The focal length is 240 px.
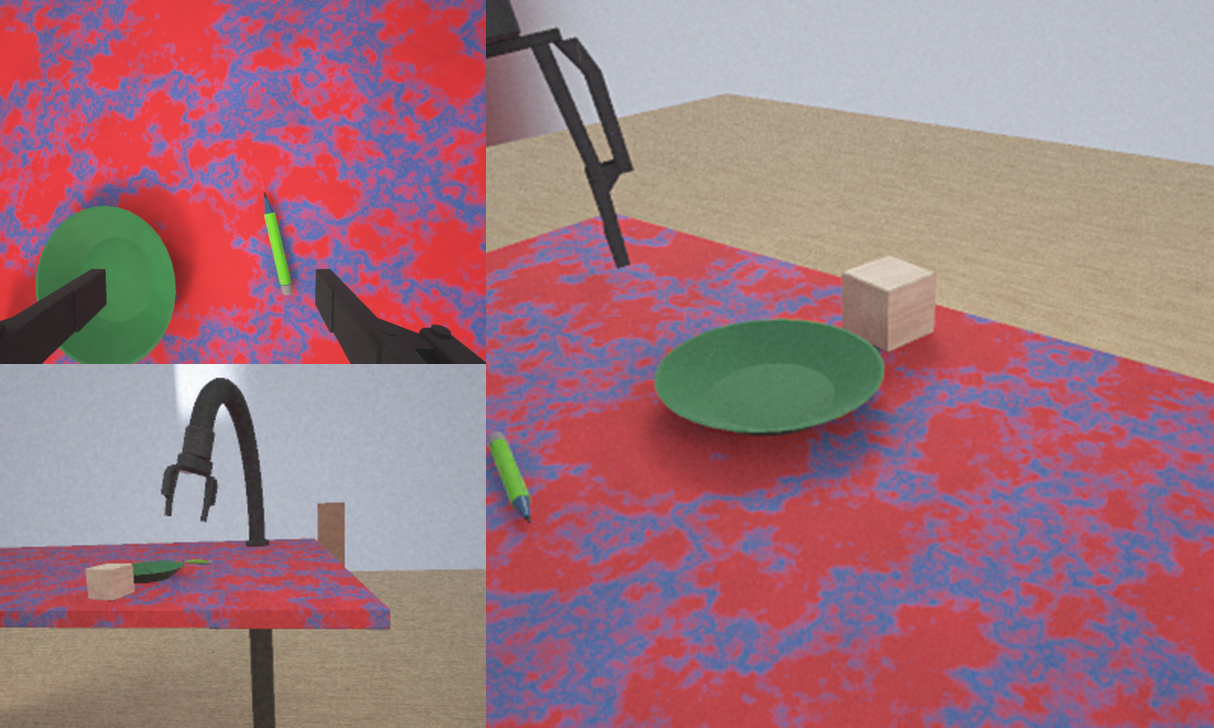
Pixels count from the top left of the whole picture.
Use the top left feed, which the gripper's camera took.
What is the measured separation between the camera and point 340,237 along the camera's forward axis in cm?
22.2

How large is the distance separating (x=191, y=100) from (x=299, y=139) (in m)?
0.122

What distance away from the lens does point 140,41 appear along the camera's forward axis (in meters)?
0.276

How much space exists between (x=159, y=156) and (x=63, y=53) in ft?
0.609

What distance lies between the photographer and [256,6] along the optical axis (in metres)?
0.253

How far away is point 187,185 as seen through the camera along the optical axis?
253mm

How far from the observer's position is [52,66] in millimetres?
297

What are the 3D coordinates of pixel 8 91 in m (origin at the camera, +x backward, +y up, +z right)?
(-0.307, 0.115, -0.297)

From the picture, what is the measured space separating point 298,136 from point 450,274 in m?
0.175

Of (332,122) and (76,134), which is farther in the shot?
(76,134)

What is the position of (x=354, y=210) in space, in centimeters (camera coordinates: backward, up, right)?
(-22.1, -2.6, 10.3)

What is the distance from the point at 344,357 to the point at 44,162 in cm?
38.1

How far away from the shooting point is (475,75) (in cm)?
21.1

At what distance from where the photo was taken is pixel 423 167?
21.3 centimetres

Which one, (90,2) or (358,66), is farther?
(90,2)

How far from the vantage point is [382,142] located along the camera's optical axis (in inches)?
8.69
